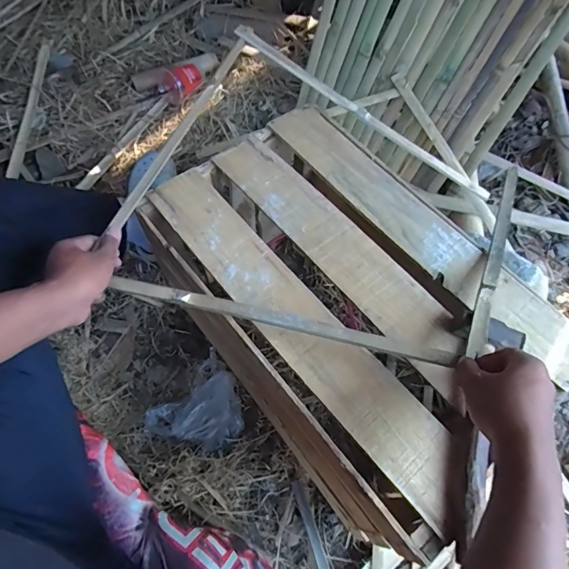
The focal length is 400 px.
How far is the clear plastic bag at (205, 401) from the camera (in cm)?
74.6
